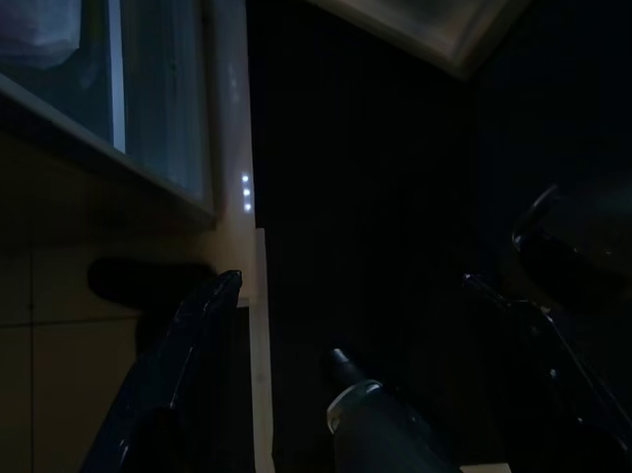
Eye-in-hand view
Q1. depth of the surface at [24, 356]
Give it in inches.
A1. About 23.5 in from the camera.

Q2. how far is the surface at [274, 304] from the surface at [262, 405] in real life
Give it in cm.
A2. roughly 14.7 cm

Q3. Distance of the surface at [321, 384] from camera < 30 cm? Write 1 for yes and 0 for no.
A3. 0

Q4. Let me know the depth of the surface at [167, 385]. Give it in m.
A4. The surface at [167, 385] sits about 0.066 m away.

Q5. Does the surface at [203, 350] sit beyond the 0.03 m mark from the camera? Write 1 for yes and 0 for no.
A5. 1

